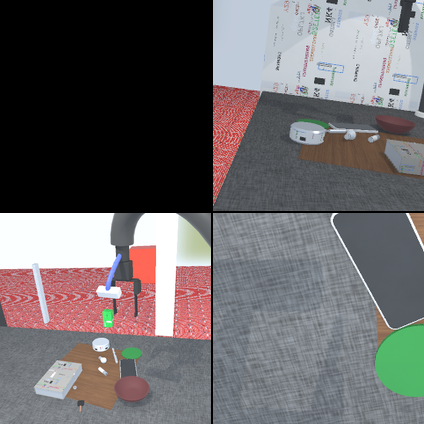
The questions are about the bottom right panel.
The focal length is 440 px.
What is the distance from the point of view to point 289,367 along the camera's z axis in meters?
0.507

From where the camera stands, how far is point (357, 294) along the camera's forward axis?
454 millimetres

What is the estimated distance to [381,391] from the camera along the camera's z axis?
20.30 inches

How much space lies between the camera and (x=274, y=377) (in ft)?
1.692

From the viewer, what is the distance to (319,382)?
515 millimetres
